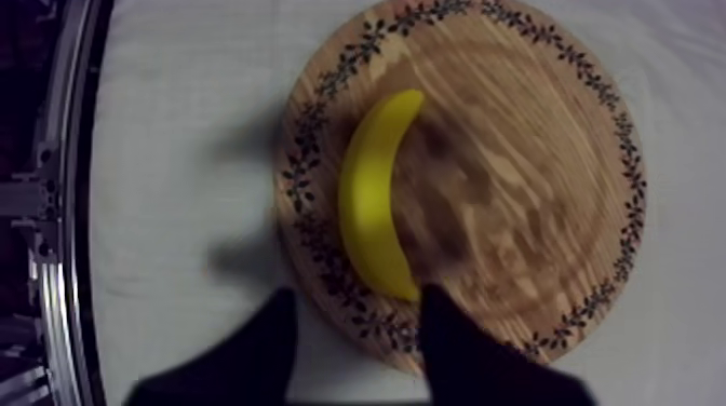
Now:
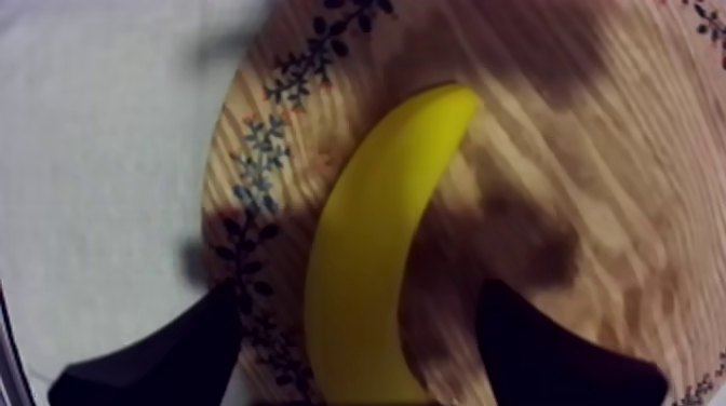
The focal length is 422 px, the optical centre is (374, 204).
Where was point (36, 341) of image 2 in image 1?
[115, 260]
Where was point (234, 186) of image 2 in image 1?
[296, 137]
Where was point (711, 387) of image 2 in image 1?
[613, 289]
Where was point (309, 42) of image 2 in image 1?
[338, 66]
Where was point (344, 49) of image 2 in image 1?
[355, 70]
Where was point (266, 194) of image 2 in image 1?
[313, 142]
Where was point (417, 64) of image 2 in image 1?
[393, 80]
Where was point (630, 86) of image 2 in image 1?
[514, 92]
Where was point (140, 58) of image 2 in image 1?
[235, 68]
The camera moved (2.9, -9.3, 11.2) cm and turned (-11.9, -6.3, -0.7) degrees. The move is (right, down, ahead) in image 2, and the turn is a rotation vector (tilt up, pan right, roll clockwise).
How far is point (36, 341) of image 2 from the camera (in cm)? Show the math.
In image 1: (115, 260)
Lens distortion: too large to triangulate
Estimated depth: about 16.4 cm
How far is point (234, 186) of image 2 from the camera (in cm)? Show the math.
In image 1: (296, 137)
Lens distortion: small
With the camera's turn undone = (296, 137) rotated by (11.9, 6.3, 0.7) degrees = (342, 44)
Parallax in y = 44 - 186 = -142 px
Pixels from centre = 44 - 204 = -160 px
Depth = (focal length * move down - pixels from centre * move ahead) / parallax = (422 * (-9.3) - (-160) * 11.2) / (-142) = (-3924.6 - (-1792)) / (-142) = -2132.6 / (-142) = 15.0 cm
